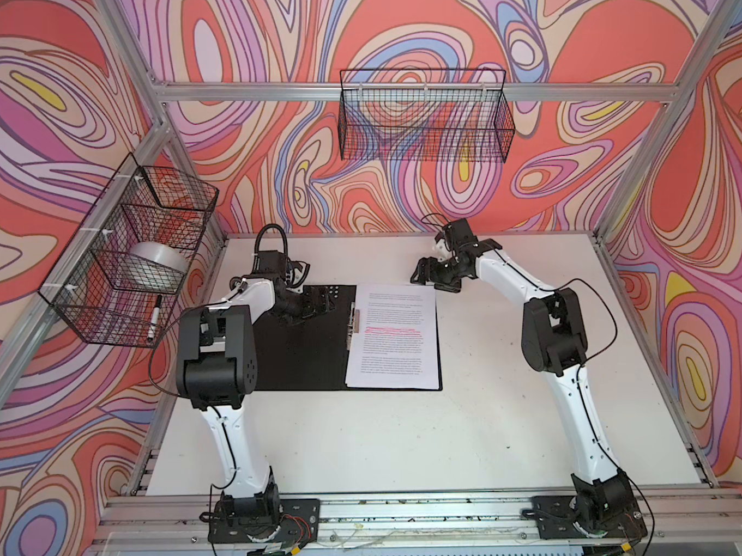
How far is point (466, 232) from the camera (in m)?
0.906
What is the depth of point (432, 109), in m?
0.991
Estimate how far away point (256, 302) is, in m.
0.679
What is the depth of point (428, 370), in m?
0.944
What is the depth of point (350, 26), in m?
0.845
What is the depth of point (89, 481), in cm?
72.4
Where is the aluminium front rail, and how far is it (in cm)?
(717, 517), 77.0 cm
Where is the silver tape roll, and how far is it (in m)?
(160, 266), 0.713 m
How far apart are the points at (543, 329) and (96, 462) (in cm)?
84.5
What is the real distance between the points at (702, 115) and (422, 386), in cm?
86.1
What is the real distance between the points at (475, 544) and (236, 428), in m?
0.484
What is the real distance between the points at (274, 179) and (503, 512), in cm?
97.3
